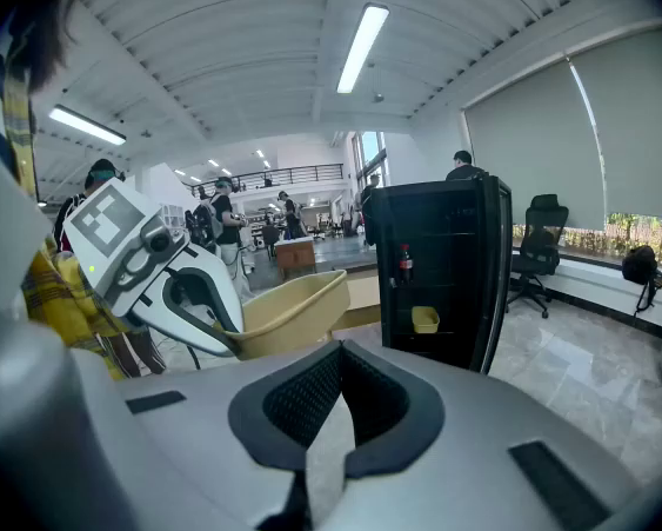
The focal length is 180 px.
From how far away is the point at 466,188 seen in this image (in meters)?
0.385

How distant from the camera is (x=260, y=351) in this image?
143 mm

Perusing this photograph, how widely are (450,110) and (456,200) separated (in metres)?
2.673

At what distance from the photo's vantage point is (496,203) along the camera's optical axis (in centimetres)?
33.8

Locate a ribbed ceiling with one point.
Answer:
[239,13]

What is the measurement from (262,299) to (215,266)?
0.093 m

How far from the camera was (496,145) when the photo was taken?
138.8cm

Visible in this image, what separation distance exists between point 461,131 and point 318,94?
2.000 meters

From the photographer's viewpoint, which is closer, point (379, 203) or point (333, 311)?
point (333, 311)

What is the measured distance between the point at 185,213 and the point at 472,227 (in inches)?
202.05

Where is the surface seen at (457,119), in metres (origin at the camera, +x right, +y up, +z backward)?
(1.744, 2.045, -1.661)

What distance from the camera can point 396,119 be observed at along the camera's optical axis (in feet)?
7.890

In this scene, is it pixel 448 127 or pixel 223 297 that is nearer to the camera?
pixel 223 297

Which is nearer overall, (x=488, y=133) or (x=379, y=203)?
(x=379, y=203)

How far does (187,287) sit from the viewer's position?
0.158 metres

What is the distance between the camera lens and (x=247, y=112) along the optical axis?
5.903 feet

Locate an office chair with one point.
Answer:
(539, 243)

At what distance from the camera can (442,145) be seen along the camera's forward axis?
2104 millimetres

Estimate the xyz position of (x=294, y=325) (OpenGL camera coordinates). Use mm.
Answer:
(-34, -55, -158)
